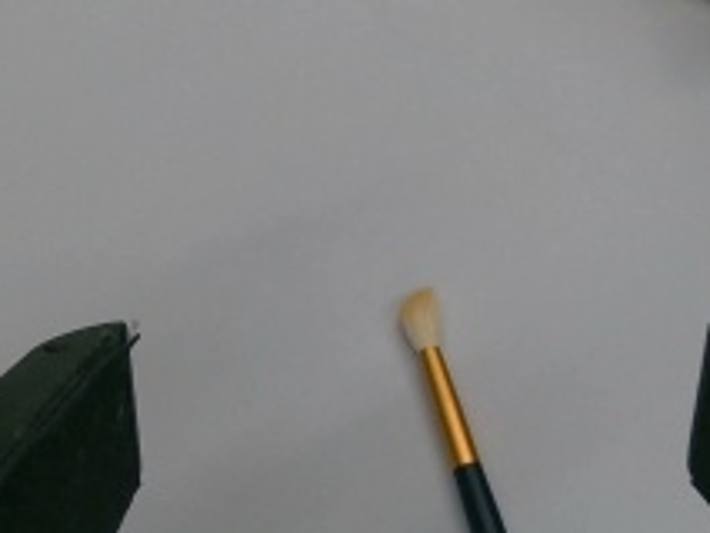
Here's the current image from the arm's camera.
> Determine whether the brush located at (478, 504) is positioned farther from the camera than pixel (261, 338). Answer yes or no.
no
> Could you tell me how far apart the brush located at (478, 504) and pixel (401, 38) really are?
My estimate is 7.7 inches.
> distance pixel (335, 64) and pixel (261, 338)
My estimate is 5.1 inches.
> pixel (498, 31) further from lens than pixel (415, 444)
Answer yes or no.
yes
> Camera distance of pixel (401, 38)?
Pixel (401, 38) sits about 11.8 inches away.
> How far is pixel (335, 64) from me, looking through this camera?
Roughly 11.4 inches from the viewpoint.
